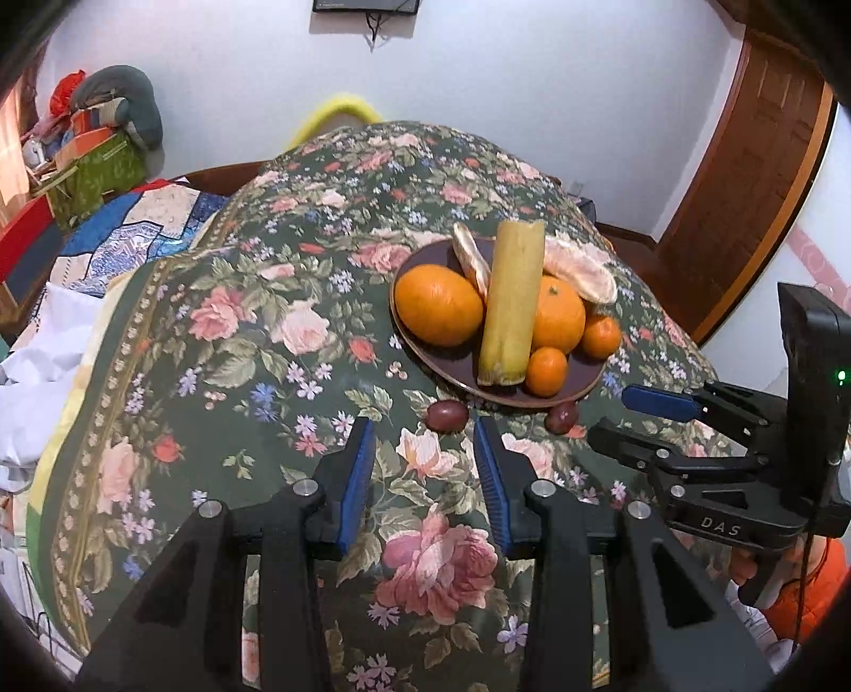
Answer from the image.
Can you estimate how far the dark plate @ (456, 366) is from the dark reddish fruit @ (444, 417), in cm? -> ~5.0 cm.
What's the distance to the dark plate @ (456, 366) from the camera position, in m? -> ~0.234 m.
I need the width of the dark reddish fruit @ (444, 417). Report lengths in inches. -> ~1.1 in.
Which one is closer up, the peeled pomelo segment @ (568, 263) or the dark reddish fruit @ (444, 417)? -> The dark reddish fruit.
